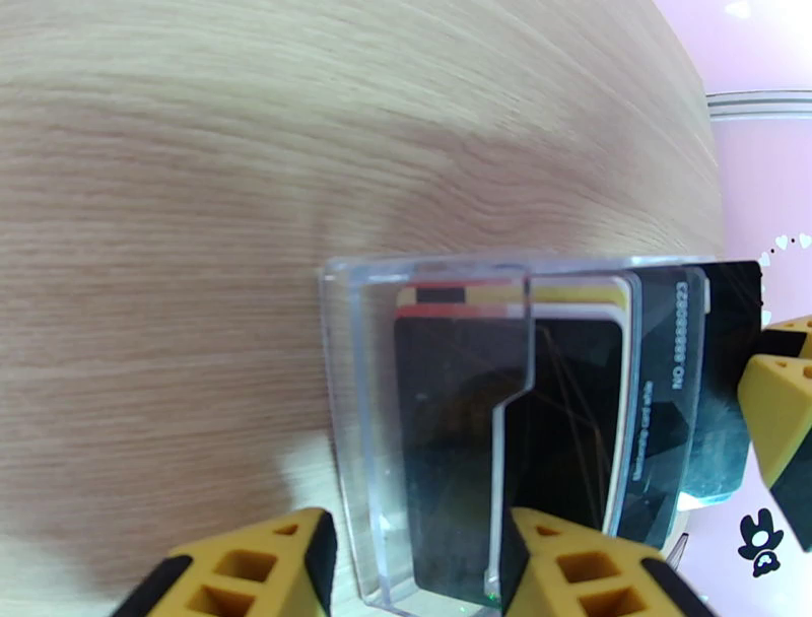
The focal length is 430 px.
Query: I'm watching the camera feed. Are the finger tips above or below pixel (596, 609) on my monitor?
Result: The finger tips appear above pixel (596, 609) in the image.
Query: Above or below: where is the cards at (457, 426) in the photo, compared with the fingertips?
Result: In the photo, the cards at (457, 426) is above the fingertips.
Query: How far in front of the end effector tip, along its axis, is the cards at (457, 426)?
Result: Measured along the approach axis, the fingertips are short of the cards at (457, 426) by 1.3 centimeters.
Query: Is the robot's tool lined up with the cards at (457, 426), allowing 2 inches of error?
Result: yes
